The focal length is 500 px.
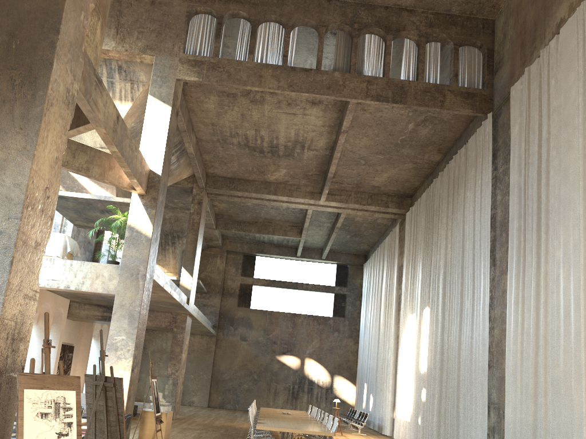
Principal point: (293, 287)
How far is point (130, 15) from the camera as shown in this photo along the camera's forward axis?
12687 mm

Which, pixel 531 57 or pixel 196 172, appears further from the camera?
pixel 196 172

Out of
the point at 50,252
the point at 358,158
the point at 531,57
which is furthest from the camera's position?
the point at 358,158

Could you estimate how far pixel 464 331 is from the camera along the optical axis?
1271 centimetres

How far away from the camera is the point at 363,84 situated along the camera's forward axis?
12.7 metres

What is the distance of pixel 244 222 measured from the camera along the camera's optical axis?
2505 cm

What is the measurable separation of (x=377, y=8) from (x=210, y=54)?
4515 mm

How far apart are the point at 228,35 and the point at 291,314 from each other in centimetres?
1501

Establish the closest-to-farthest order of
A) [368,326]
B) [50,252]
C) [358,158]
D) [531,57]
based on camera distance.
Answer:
[531,57] < [50,252] < [358,158] < [368,326]

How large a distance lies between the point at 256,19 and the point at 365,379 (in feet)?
54.9

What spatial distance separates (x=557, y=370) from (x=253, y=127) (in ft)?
36.6

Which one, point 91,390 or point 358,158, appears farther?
point 358,158

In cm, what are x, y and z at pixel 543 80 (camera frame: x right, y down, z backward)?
(494, -408, -993)

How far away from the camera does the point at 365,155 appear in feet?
55.0

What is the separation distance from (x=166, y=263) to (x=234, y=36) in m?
11.5

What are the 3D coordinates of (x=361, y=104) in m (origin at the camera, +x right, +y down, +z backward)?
(1.89, -5.03, -13.80)

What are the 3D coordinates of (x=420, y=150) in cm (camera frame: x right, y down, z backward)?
(408, -438, -1603)

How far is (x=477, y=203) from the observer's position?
41.4ft

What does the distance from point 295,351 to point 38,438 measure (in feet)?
78.4

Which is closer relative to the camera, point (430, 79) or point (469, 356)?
point (469, 356)

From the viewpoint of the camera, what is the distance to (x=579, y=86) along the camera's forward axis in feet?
28.1

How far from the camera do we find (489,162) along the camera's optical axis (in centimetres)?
1225

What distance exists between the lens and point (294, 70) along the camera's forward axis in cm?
1264
